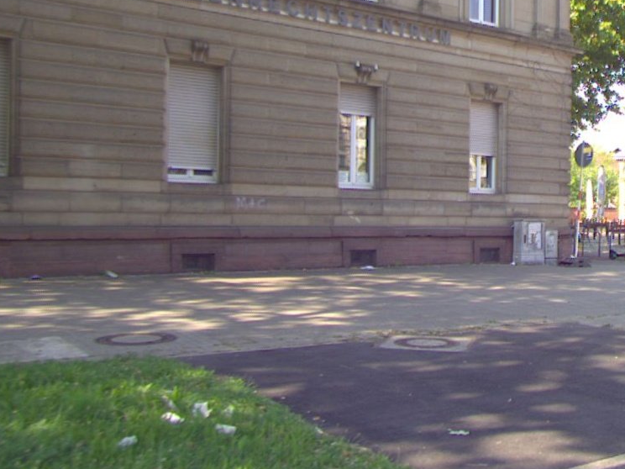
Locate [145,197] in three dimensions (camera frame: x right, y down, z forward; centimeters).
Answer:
(-278, -61, 1536)

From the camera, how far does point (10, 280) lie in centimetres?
1382

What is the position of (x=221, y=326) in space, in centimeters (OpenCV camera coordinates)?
(-96, 98, 974)

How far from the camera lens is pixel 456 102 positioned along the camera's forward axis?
1852cm

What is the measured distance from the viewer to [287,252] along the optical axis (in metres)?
16.6

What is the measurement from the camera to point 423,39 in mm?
18052

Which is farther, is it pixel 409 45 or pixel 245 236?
pixel 409 45

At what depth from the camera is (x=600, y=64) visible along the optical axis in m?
35.2

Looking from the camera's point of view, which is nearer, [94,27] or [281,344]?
[281,344]

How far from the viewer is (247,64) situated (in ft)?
53.0

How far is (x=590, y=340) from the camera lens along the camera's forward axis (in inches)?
336

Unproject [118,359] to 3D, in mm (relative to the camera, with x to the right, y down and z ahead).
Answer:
(-1593, 1021, 7676)

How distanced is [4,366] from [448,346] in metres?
4.01

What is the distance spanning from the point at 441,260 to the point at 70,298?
8.78 meters

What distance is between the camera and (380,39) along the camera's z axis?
17540 millimetres

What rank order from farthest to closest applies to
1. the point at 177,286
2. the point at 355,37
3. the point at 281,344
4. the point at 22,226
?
the point at 355,37
the point at 22,226
the point at 177,286
the point at 281,344

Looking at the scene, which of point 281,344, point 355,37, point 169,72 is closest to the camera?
point 281,344

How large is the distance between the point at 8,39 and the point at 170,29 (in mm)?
2497

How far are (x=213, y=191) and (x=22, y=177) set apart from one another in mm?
3106

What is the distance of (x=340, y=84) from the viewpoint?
17.1 m

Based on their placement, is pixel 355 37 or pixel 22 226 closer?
pixel 22 226

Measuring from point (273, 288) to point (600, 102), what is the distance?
1037 inches

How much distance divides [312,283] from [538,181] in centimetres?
825
